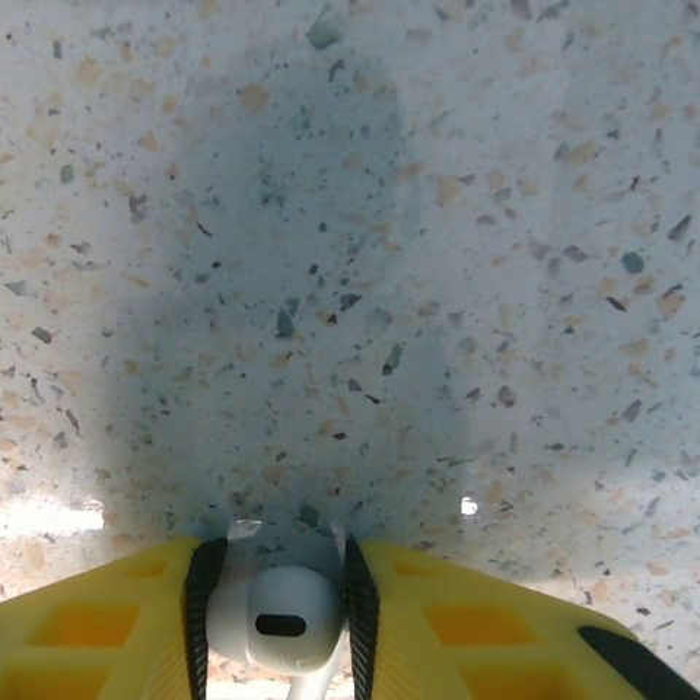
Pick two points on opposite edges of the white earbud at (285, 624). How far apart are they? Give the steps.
Real span ≈ 2.1 cm
Opposite edges: (214, 589), (338, 651)
Span in pixels = √((338 - 214)² + (651 - 589)²) = 139 px
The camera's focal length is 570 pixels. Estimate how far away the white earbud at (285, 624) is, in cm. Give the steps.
Depth = focal length · real span / span in pixels = 570 · 2.1 / 139 = 8.6 cm
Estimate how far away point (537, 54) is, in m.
0.069
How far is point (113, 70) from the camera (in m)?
0.070
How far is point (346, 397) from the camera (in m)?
0.084
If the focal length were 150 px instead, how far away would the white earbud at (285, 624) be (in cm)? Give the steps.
Depth = focal length · real span / span in pixels = 150 · 2.1 / 139 = 2.3 cm
